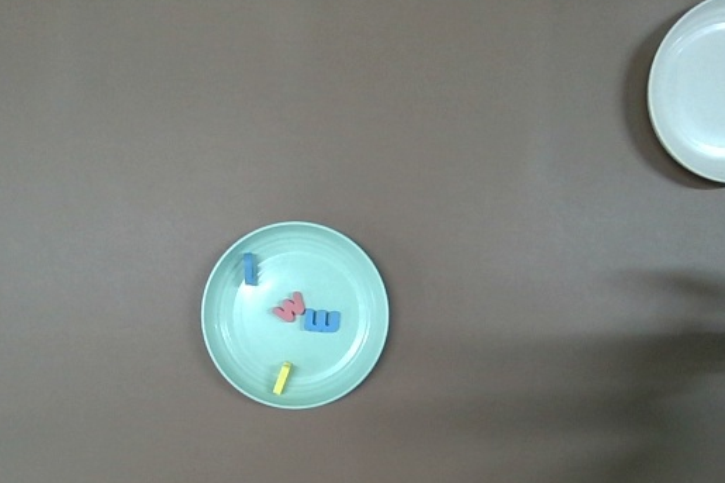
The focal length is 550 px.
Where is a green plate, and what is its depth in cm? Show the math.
Pixel: (309, 259)
Edge pixels: (294, 221), (294, 409)
Span in the image = 409 − 221 = 188 px
Real span ≈ 20.1 cm
Depth = focal length × real span ÷ span in the image = 550 × 20.1 ÷ 188 = 58.8 cm
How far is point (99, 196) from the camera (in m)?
0.60
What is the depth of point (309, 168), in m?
0.60
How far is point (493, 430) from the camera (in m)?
0.61
